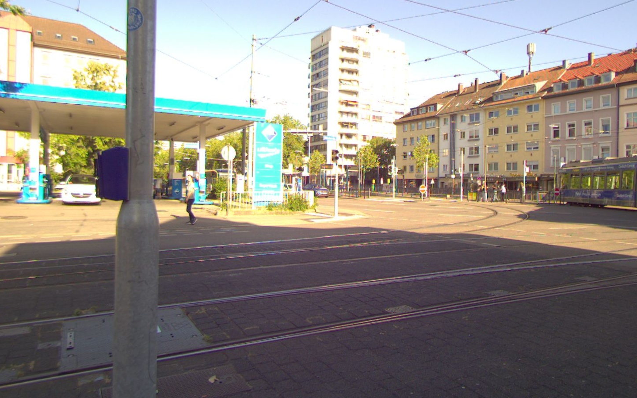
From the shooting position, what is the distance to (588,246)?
31.7ft

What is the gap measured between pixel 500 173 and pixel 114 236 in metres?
67.4

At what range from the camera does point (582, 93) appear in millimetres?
57221

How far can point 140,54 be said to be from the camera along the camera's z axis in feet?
5.43

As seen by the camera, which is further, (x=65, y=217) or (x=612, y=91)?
(x=612, y=91)

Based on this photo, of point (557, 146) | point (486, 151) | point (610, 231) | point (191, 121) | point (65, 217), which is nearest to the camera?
point (610, 231)

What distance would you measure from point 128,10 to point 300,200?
18.4 meters

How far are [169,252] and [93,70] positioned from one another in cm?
5156

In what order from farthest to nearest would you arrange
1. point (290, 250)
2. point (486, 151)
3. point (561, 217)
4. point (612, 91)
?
point (486, 151) → point (612, 91) → point (561, 217) → point (290, 250)

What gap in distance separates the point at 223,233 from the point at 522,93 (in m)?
65.0

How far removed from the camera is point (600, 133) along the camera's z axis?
55.5 metres

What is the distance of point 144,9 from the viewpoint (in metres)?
1.68

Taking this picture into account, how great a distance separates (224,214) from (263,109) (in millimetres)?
8945

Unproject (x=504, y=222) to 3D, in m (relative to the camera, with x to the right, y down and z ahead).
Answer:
(6.52, 0.78, 15.18)

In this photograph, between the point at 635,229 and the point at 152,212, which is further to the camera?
the point at 152,212

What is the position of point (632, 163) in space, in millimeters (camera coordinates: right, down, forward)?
(18896, -2038, 25712)

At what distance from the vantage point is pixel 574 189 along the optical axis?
109ft

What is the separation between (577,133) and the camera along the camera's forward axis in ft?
190

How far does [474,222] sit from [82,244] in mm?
11631

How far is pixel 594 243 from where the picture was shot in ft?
32.6

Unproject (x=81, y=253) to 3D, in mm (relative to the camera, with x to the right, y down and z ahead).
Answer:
(-4224, 930, 7910)

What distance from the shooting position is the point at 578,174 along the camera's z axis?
32.6 m

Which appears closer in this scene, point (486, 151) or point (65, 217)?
point (65, 217)
